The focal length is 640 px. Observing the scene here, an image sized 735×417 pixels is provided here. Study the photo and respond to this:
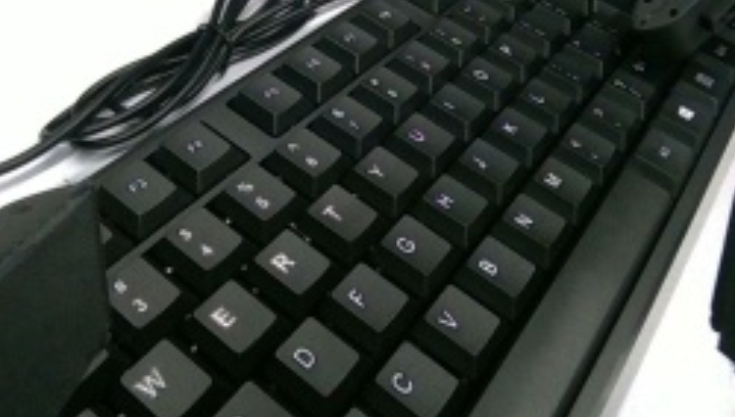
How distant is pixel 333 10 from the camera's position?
0.250 meters

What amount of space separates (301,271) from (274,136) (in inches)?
1.81

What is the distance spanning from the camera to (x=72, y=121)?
0.177m

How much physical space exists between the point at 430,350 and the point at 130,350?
6.4cm

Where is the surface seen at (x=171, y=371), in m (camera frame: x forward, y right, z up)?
(0.129, -0.039, -0.032)

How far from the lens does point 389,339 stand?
5.70 inches

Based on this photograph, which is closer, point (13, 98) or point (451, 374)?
point (451, 374)

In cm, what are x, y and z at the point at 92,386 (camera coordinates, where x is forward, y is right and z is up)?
(12.6, -5.4, -3.5)

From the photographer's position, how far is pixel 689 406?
16.3 centimetres

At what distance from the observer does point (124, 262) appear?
5.63 inches

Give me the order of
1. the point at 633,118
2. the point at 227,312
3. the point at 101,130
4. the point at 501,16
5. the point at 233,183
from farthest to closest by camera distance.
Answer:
1. the point at 501,16
2. the point at 633,118
3. the point at 101,130
4. the point at 233,183
5. the point at 227,312

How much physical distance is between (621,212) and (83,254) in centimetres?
14.2

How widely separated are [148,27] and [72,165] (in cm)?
7.1

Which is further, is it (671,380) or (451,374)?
(671,380)

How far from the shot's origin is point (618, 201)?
18.0 cm

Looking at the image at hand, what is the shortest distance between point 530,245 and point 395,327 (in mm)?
44

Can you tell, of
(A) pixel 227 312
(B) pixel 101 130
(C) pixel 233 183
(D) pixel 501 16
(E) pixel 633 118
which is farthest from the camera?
(D) pixel 501 16

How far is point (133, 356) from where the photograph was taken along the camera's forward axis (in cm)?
13.3

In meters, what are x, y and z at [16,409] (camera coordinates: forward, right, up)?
(0.074, -0.040, -0.023)

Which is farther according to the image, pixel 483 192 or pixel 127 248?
pixel 483 192

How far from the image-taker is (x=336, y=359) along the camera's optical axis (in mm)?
136

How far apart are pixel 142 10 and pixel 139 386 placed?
6.24 inches

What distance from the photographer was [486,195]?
0.576 feet
